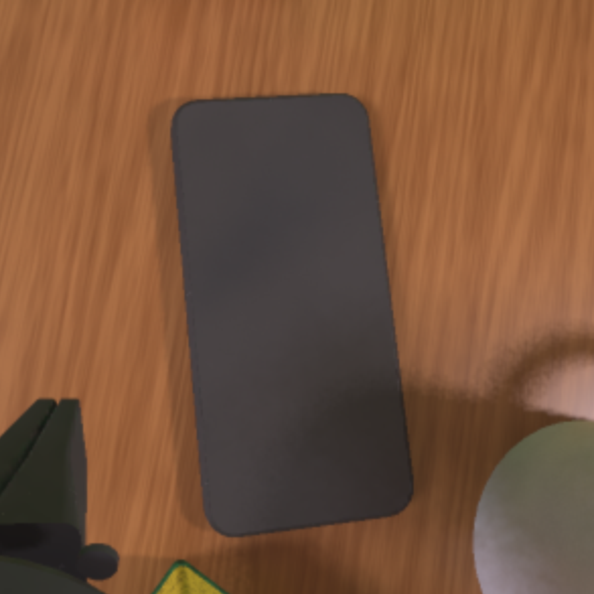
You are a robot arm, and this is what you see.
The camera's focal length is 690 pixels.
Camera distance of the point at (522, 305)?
~25.3 centimetres.
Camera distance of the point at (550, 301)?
~25.6 centimetres.
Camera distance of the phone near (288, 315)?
~22.6 centimetres.
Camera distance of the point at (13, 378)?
~21.3 centimetres.
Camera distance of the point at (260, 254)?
~22.5 centimetres.
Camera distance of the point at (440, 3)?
~25.6 centimetres.
